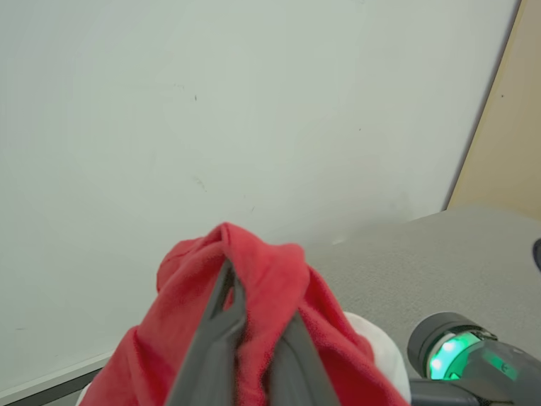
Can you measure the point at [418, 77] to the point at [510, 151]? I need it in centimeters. About 57.9 cm.
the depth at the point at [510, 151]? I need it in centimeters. I'd say 144.1 cm.
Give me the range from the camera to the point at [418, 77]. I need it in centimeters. 117.3 cm or so.
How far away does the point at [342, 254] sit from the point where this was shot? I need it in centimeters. Roughly 68.2 cm from the viewpoint.
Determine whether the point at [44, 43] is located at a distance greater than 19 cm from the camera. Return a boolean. True
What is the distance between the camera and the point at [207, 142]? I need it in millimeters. I'd estimate 703 mm.
